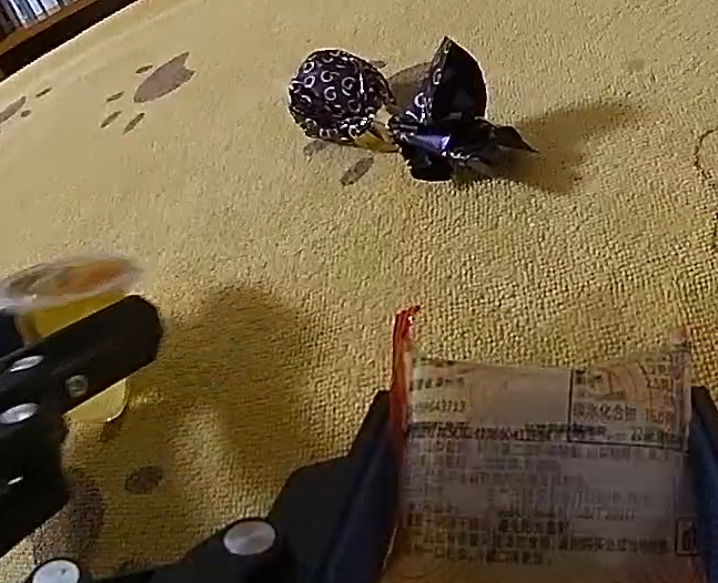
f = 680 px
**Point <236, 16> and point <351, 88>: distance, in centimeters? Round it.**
Straight line: 18 cm.

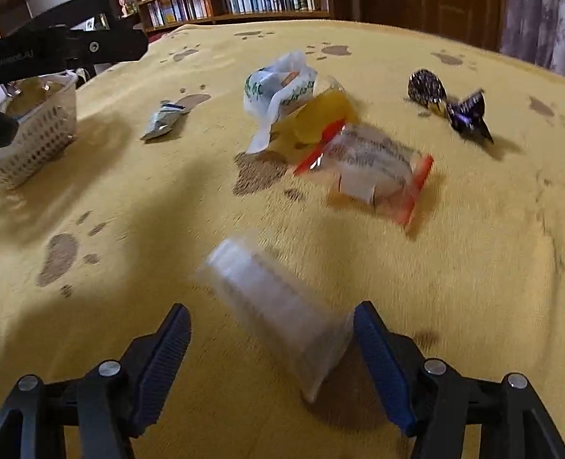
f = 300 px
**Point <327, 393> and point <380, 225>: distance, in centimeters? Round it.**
Straight line: 9 cm.

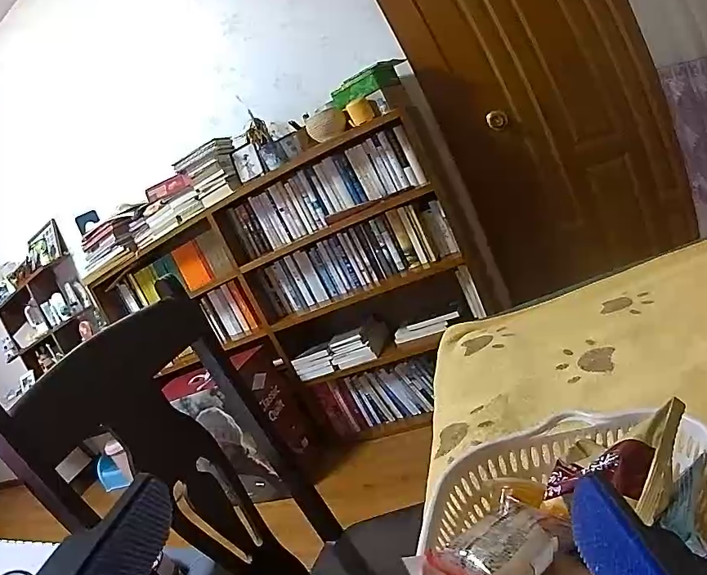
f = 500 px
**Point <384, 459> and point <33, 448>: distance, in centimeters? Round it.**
Straight line: 152 cm.

